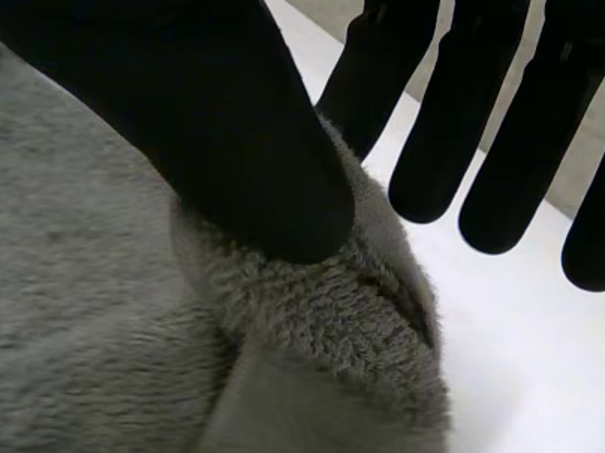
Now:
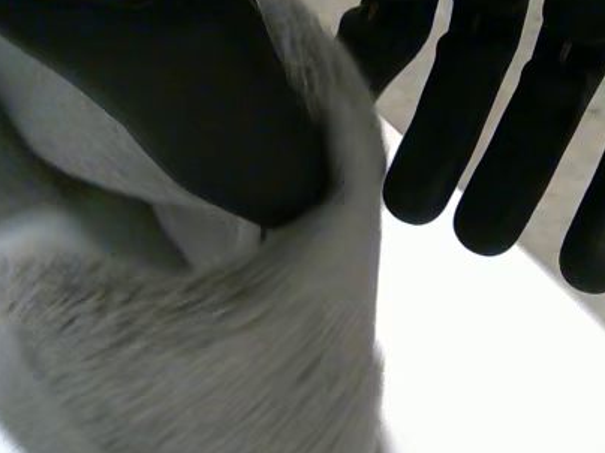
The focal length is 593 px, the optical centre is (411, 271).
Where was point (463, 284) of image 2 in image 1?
[519, 258]
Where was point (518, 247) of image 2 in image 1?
hidden
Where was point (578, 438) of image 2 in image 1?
out of view
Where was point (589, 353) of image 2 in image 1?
out of view
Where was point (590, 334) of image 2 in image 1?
out of view
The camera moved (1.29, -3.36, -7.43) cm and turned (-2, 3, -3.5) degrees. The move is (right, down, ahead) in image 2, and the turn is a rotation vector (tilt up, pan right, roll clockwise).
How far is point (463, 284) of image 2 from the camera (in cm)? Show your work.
In image 1: (519, 258)
Lens distortion: small
With the camera's turn undone = (519, 258) rotated by (2, -3, 3.5) degrees = (489, 243)
Disparity in y = 243 - 284 = -41 px
Pixels from centre = 243 - 271 = -28 px
Depth = (focal length * move down - pixels from centre * move ahead) / disparity = (593 * (-3.36) - (-28) * (-7.43)) / (-41) = (-1992.48 - 208.04) / (-41) = -2200.52 / (-41) = 53.7 cm
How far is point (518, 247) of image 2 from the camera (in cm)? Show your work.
In image 1: hidden, so can't triangulate
Depth by eye ≈ 68.2 cm
